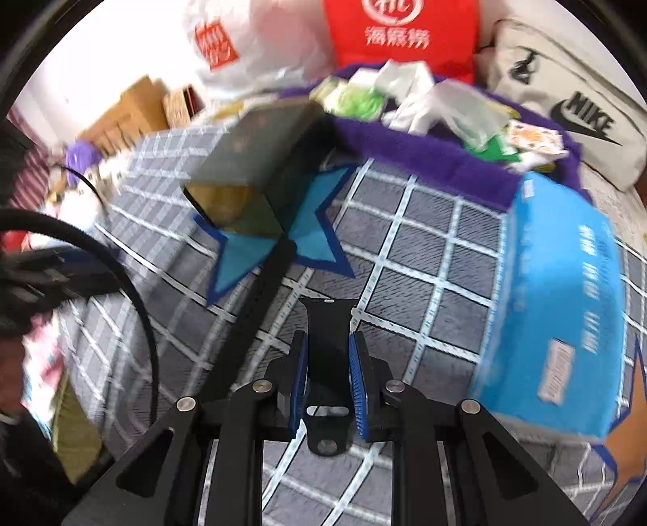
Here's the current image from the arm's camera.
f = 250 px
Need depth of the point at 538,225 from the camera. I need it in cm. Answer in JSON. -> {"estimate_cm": 9.8}
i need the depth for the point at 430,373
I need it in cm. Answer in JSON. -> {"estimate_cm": 12.7}
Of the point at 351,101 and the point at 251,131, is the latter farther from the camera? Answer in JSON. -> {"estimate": false}
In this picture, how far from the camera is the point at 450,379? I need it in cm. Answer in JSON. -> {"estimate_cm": 12.3}
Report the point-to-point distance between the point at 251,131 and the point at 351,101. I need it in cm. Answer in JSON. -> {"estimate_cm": 12.1}
